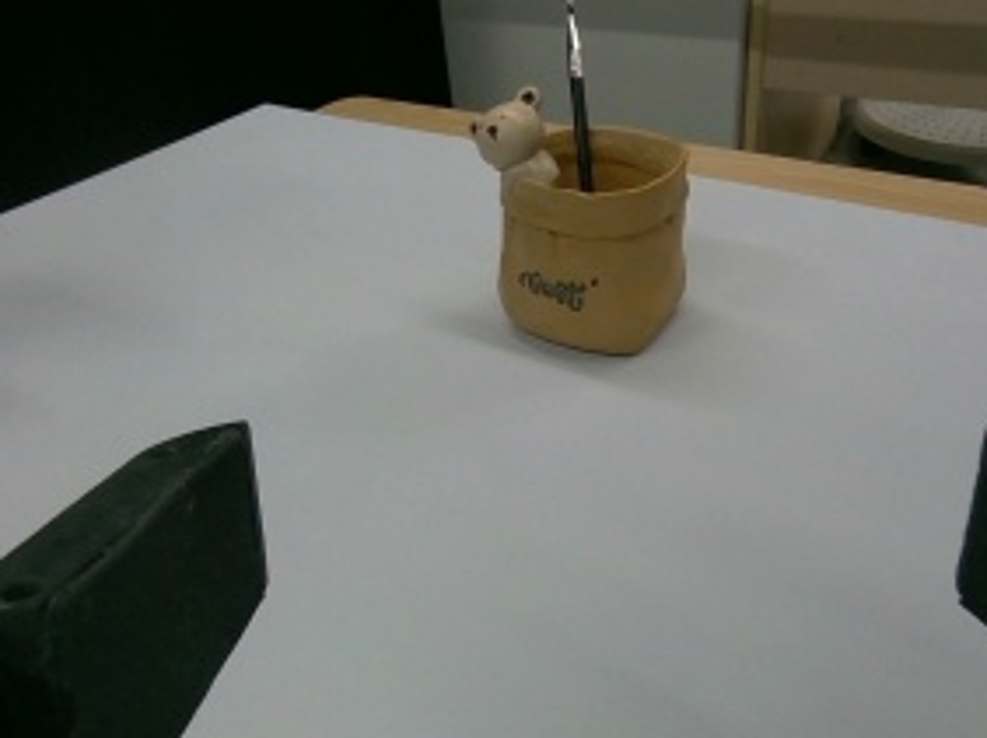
- the small tan pot near (589,281) width across: 7.3 centimetres
- the thin paintbrush near (575,47) distance from lens: 34.1 centimetres
